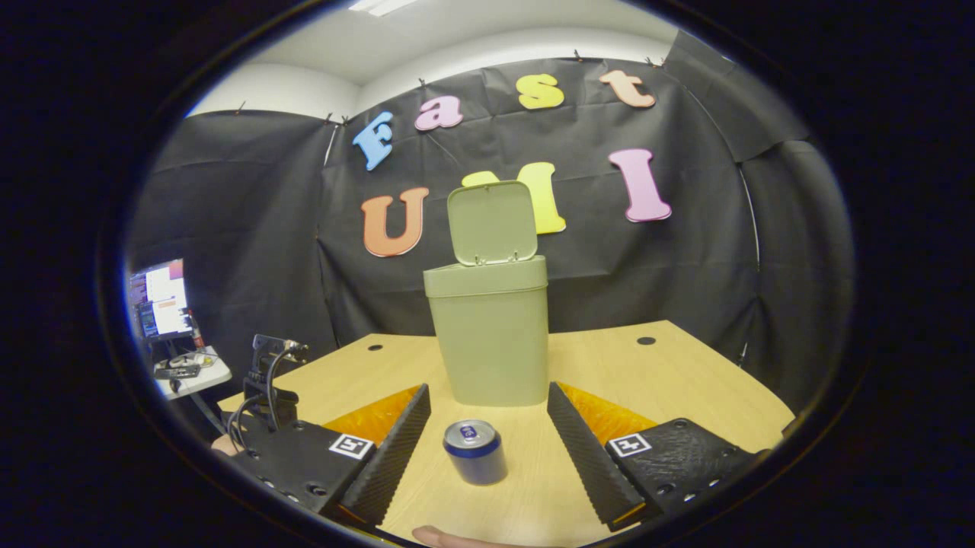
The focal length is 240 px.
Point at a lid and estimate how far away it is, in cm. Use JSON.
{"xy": [489, 208], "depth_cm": 51.9}
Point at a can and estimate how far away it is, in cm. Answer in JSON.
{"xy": [472, 438], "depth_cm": 18.5}
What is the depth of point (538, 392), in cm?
39.3
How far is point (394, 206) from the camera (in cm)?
91.5
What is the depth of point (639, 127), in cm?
58.8
